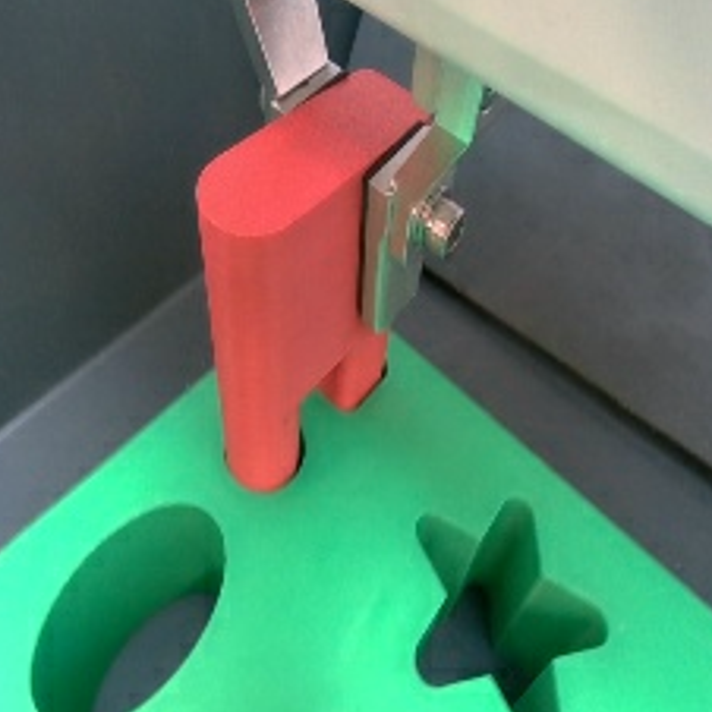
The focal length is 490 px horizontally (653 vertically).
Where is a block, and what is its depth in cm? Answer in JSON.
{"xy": [338, 565], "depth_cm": 14.5}
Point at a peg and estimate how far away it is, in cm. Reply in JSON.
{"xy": [269, 281], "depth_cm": 10.6}
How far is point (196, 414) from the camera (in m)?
0.17
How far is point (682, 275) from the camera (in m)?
0.23
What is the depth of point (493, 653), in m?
0.18
